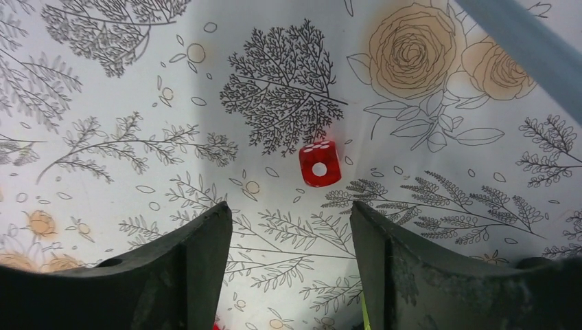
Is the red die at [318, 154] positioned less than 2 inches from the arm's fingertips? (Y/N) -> Y
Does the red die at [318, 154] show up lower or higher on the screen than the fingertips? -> higher
